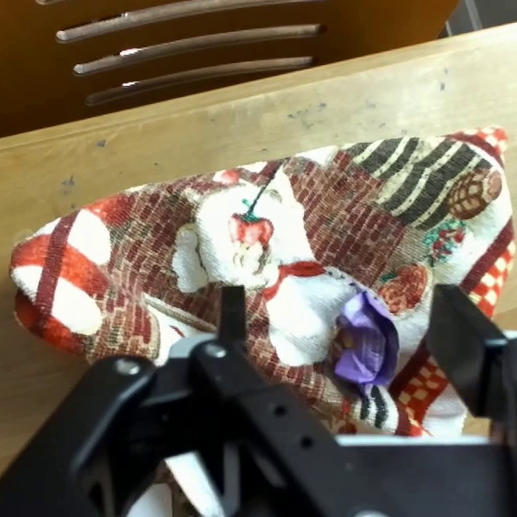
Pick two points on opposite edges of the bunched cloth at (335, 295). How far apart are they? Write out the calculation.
True size ≈ 25.4 cm
Opposite edges: (27, 329), (506, 277)
Size in the image = √((506 − 27)² + (329 − 277)²) = 482 px
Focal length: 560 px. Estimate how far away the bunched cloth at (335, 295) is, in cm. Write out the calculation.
Depth = focal length × true size ÷ size in the image = 560 × 25.4 ÷ 482 = 29.5 cm
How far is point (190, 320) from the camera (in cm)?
32.5
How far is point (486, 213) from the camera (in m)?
0.319
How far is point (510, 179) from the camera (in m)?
0.382
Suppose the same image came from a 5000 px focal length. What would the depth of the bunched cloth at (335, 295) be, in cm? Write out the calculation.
Depth = focal length × true size ÷ size in the image = 5000 × 25.4 ÷ 482 = 263.5 cm
